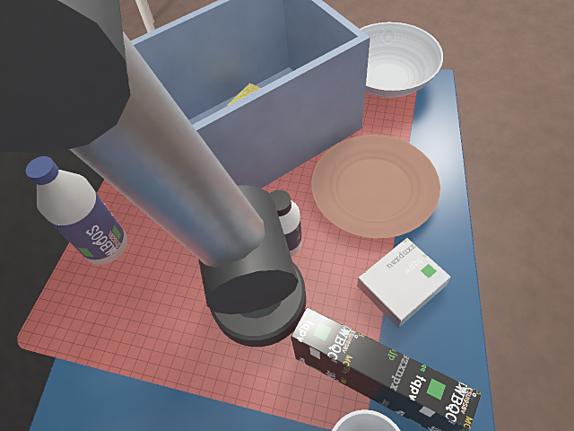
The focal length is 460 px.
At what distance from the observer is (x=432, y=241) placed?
0.623 m

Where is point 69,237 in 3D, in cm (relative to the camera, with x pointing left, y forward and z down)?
(27.2, 58.0, 2.7)

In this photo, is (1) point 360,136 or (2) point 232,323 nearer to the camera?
(2) point 232,323

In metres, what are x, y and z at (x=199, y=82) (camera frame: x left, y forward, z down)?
(0.138, 0.730, -0.209)

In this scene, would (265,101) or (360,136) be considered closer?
(265,101)

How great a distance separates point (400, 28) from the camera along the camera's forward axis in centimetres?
79.1

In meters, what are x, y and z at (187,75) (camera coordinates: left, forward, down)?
(0.151, 0.709, -0.213)

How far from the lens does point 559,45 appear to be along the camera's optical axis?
1.758 metres

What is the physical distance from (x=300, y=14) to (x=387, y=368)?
51.2cm

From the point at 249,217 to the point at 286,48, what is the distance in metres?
0.476

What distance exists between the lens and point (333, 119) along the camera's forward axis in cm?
67.5

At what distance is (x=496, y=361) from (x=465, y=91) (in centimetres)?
96.1

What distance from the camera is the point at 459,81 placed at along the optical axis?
169.8cm

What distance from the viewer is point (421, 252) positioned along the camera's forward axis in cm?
58.5

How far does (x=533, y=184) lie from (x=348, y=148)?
996mm

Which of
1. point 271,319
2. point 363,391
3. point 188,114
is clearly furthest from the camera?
point 188,114

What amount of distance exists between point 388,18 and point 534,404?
1511 mm

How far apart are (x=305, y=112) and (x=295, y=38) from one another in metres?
0.189

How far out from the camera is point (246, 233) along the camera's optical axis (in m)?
0.405

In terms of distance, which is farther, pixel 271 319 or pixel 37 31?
pixel 271 319

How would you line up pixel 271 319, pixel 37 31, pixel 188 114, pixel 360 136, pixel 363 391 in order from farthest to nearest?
pixel 188 114, pixel 360 136, pixel 271 319, pixel 363 391, pixel 37 31

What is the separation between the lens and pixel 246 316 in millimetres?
548

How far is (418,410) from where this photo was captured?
1.512 ft
